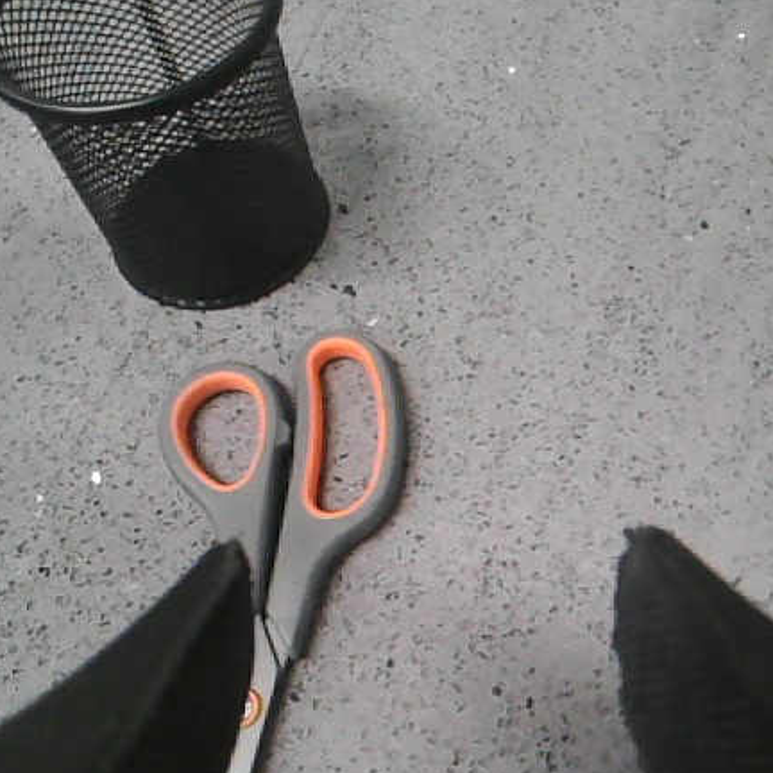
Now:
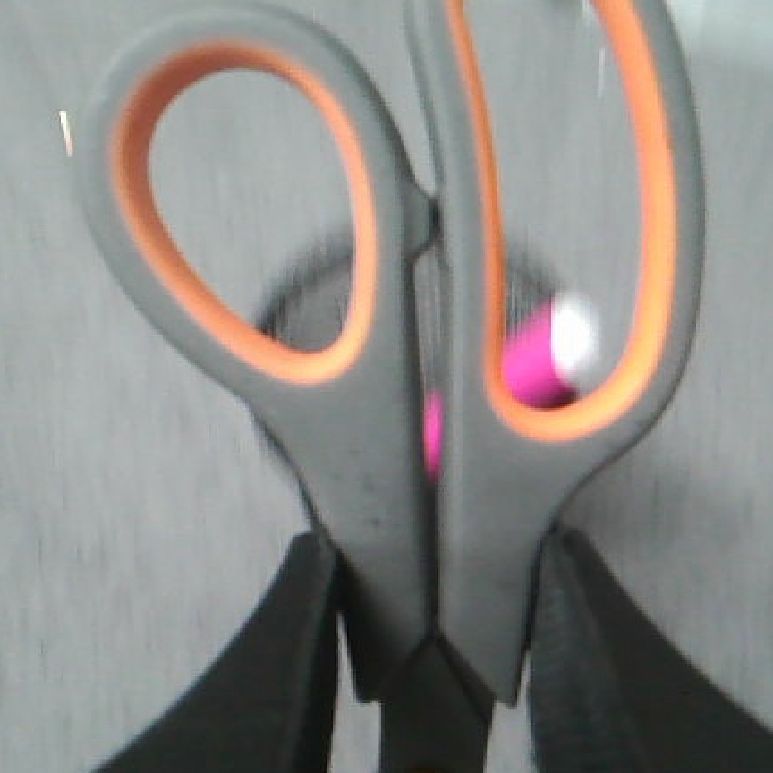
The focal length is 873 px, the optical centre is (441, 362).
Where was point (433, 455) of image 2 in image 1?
moved
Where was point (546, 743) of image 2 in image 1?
on the gripper
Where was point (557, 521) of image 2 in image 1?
on the gripper
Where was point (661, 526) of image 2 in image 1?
[438, 168]
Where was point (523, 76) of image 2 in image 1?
out of view
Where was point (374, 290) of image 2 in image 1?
moved
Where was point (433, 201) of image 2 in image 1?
moved
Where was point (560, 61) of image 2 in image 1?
out of view
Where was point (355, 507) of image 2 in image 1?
moved
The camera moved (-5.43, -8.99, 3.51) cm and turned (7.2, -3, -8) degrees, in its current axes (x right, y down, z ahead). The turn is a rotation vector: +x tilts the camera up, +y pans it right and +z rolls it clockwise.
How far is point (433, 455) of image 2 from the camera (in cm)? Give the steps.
In image 1: it moved, so can't triangulate
Depth by eye ≈ 11.4 cm
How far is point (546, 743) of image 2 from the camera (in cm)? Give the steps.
In image 1: it moves with the camera, so can't triangulate
Depth by eye ≈ 10.0 cm
